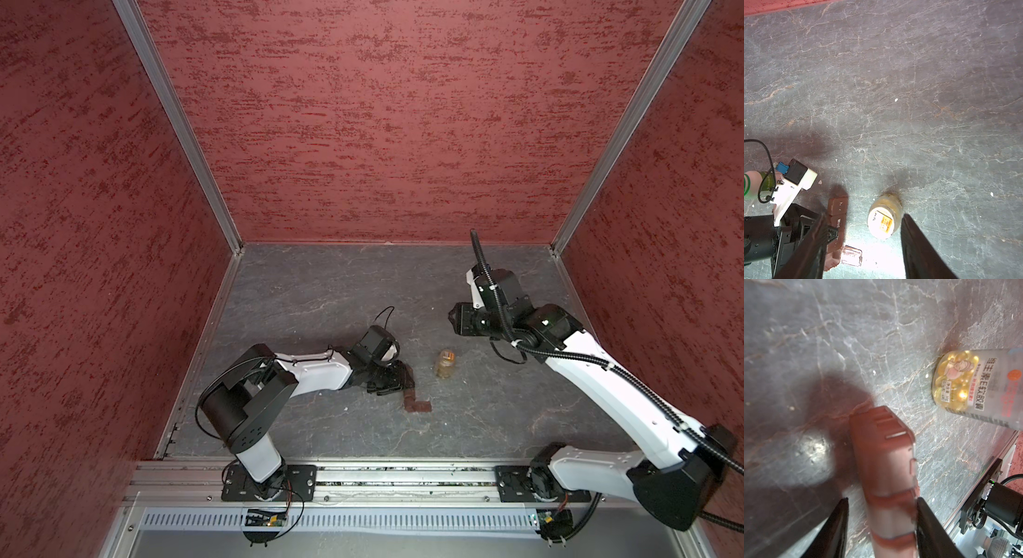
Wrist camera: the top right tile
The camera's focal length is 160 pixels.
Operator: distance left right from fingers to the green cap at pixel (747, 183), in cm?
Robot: left 20.4
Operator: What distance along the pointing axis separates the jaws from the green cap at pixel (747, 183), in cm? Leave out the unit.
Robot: 15.8
